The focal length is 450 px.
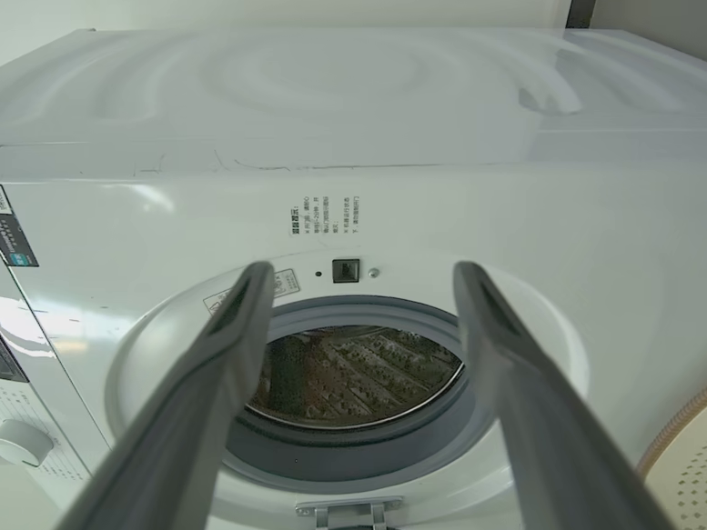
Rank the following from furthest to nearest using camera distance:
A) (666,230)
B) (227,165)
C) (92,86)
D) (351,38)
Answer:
(351,38) > (92,86) > (666,230) > (227,165)

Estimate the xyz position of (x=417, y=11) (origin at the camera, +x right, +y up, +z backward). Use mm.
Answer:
(115, 461, -793)

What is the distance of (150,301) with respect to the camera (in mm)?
344

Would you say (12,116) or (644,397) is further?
(644,397)

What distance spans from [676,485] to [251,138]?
1.959 feet

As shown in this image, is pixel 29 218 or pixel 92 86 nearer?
pixel 29 218

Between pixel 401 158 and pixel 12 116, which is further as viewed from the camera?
pixel 12 116

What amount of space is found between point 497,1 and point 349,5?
269mm

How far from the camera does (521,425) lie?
2.91 inches

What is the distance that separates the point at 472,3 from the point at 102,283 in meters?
0.78

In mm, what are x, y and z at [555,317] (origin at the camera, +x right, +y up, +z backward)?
(181, -47, -400)

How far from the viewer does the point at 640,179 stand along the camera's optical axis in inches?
12.25

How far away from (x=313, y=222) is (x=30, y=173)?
0.18 metres

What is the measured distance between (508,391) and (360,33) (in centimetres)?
69.6

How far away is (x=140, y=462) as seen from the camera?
0.07 metres

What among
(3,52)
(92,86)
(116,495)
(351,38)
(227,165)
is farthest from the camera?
(3,52)

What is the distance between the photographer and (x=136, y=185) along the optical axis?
0.28 m

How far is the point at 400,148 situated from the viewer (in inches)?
12.39

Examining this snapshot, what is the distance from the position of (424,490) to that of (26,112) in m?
0.62

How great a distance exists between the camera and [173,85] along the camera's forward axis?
43.1 cm

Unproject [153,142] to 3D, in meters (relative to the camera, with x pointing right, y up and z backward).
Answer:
(-0.142, 0.088, -0.317)

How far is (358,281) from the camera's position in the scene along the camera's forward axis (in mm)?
372

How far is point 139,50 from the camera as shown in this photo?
55.0cm
